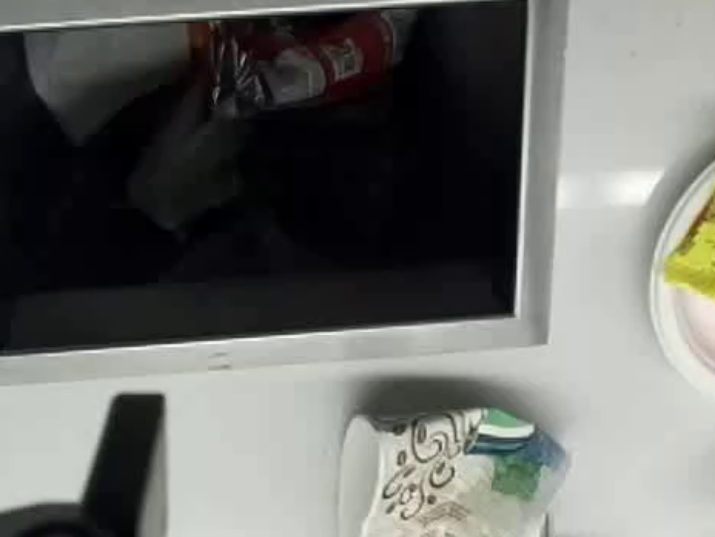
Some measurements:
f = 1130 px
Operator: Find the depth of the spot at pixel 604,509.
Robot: 62.3 cm.
